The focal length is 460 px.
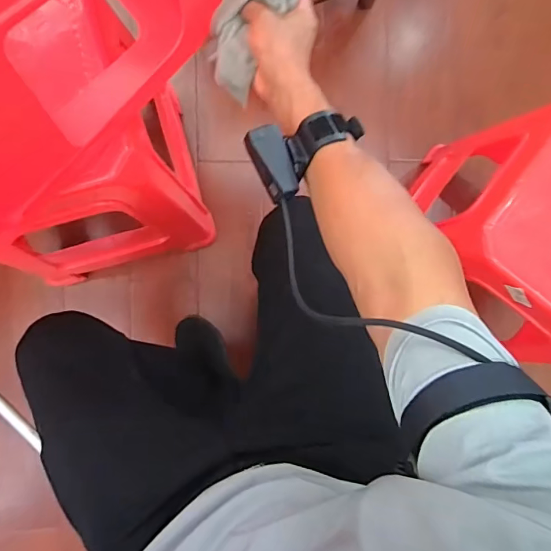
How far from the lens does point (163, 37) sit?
0.543 meters

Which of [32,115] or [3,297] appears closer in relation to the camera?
[32,115]

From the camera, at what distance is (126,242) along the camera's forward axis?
82.1cm

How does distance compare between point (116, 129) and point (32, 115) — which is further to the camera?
point (116, 129)

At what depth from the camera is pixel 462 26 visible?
1089 millimetres

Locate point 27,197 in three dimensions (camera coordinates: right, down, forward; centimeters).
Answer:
(-24.1, -7.6, 44.0)

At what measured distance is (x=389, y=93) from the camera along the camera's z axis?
1.005 metres

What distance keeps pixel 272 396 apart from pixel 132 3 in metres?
0.509

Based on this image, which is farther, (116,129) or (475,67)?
(475,67)

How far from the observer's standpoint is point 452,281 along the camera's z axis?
13.24 inches

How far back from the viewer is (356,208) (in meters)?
0.369

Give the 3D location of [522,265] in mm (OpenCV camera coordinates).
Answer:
(325, -13, 604)

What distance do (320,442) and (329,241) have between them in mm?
280

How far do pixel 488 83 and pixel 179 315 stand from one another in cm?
87.7

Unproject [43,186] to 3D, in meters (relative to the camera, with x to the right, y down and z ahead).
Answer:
(-0.230, -0.089, 0.450)

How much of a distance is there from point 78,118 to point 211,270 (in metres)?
0.570

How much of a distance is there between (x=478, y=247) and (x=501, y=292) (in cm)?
7.3

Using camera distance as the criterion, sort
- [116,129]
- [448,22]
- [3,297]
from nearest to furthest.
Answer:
[116,129], [3,297], [448,22]

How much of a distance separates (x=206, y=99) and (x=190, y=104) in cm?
4.4

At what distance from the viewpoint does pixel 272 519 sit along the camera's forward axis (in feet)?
1.216

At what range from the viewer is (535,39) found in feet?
3.316

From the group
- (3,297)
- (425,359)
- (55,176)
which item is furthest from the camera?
(3,297)

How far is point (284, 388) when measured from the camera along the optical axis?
0.588 metres
